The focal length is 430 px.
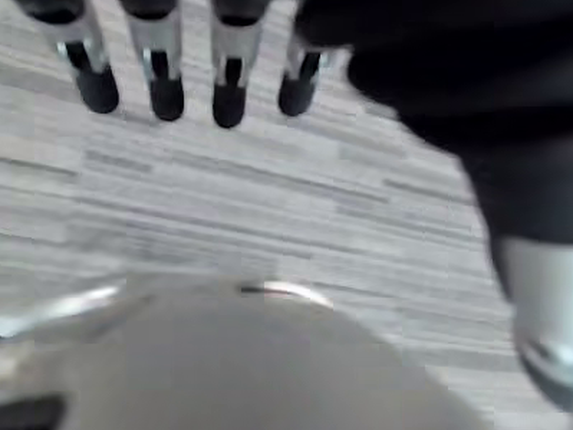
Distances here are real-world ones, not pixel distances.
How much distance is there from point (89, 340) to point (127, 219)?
0.453 m

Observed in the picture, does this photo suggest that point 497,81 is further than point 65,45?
No

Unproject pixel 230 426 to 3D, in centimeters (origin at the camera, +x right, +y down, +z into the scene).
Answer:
(-1.1, 4.1, 8.6)

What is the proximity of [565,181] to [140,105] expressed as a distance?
64.6 cm

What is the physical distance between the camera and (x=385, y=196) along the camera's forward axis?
854mm

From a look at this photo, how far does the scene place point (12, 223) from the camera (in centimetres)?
53.3

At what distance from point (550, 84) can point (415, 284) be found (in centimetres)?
82.3

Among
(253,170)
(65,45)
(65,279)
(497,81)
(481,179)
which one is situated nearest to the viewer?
(497,81)

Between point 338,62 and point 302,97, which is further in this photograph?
point 338,62

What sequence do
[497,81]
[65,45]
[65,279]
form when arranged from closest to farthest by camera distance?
[497,81], [65,45], [65,279]

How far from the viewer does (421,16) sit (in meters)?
0.063

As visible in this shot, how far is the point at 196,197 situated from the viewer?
669 mm

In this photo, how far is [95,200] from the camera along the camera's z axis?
0.591 meters

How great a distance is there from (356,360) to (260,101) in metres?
0.659

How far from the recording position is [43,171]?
1.840 ft

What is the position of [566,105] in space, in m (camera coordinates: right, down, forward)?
(0.044, -0.017, 0.074)

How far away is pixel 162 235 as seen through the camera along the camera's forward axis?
0.634 metres

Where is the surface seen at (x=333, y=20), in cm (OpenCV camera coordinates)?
(0.7, -3.1, 6.8)

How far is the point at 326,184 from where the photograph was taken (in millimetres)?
794

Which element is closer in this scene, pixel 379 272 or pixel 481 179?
pixel 481 179

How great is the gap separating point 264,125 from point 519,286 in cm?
62.9

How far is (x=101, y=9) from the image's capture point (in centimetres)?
63.5

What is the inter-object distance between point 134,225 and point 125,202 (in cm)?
3.7
